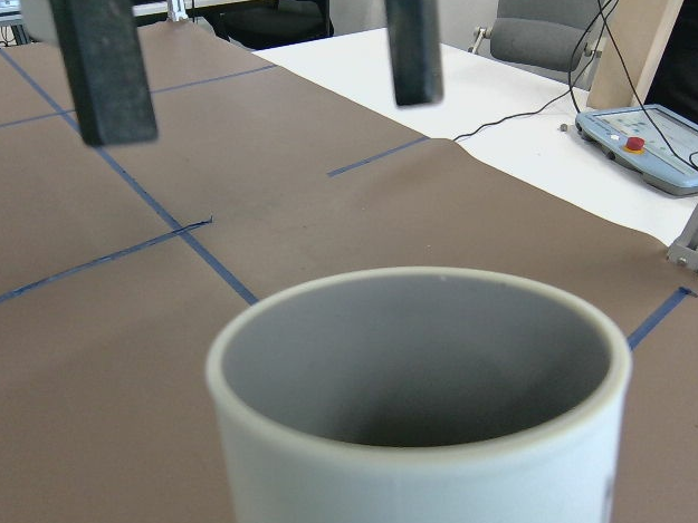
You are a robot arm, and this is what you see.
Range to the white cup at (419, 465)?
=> 78 mm
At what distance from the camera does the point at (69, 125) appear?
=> 772 mm
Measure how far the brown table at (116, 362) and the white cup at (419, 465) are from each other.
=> 402 mm
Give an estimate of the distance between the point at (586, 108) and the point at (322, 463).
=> 1260 mm
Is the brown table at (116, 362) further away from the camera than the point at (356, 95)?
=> No
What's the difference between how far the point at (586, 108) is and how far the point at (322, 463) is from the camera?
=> 1075 mm
